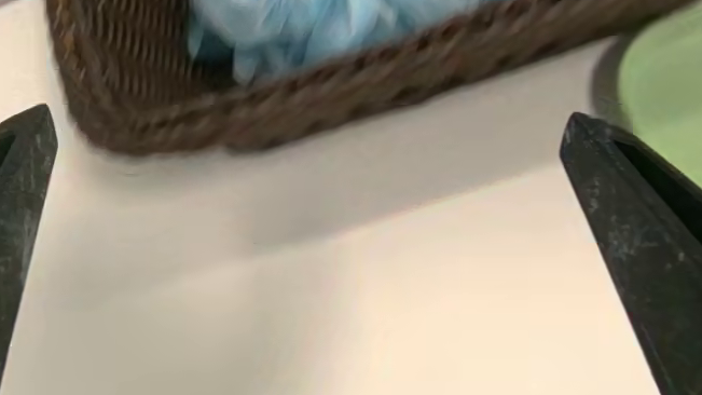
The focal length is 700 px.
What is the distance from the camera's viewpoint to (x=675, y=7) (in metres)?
0.303

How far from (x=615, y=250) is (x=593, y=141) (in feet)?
0.060

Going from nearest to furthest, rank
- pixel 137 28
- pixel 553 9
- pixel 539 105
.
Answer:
1. pixel 553 9
2. pixel 137 28
3. pixel 539 105

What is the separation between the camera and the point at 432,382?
0.290 metres

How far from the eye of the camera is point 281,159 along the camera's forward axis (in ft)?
1.106

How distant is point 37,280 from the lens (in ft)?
1.116

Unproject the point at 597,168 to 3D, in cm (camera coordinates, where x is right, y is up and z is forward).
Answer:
(3.9, 0.5, 11.9)

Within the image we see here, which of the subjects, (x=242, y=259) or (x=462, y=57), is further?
(x=242, y=259)

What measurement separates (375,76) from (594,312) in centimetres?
13.4

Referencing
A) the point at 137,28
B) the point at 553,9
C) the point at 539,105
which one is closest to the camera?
the point at 553,9

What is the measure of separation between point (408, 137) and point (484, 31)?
10.7cm

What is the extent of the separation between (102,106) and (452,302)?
0.530ft

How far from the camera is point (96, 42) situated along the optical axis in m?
0.264

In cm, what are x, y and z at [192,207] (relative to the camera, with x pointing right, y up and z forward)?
(-7.9, -0.5, 33.8)

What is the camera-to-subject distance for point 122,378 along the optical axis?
0.314 metres

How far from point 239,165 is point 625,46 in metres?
0.184

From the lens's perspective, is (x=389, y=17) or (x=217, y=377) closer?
(x=389, y=17)

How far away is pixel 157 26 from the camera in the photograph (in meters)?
0.321

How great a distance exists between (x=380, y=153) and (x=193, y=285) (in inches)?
4.20

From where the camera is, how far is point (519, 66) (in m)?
0.329

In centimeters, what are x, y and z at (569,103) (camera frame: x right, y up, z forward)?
(9.5, 4.2, 32.0)

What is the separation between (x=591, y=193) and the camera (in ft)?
0.401

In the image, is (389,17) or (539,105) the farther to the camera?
(539,105)
